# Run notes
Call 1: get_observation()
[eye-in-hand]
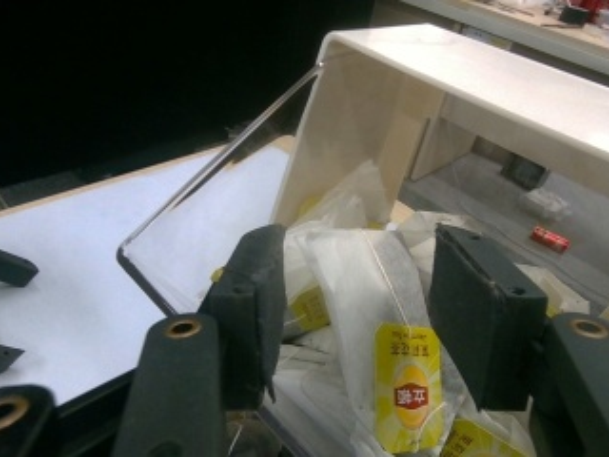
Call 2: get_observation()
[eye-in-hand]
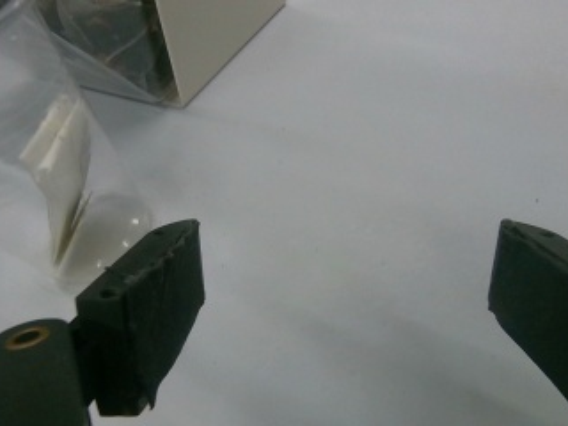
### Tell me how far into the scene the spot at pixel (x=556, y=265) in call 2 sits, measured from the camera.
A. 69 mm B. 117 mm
A. 69 mm

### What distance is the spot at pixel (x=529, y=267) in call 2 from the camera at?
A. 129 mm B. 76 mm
B. 76 mm

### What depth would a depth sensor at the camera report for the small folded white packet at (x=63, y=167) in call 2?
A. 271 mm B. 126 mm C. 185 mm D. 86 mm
B. 126 mm

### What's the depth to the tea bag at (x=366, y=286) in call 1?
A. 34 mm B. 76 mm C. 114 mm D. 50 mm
C. 114 mm

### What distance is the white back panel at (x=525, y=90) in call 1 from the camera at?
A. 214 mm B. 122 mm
B. 122 mm

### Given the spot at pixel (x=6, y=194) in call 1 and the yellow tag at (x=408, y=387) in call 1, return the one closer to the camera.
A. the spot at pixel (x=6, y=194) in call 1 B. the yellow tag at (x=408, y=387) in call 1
B. the yellow tag at (x=408, y=387) in call 1

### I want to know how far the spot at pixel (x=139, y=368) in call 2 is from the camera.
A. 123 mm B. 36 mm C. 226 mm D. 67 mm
D. 67 mm

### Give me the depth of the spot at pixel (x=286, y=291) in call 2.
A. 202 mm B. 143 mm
B. 143 mm

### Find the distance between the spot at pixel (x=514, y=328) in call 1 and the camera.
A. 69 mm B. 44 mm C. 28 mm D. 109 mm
A. 69 mm

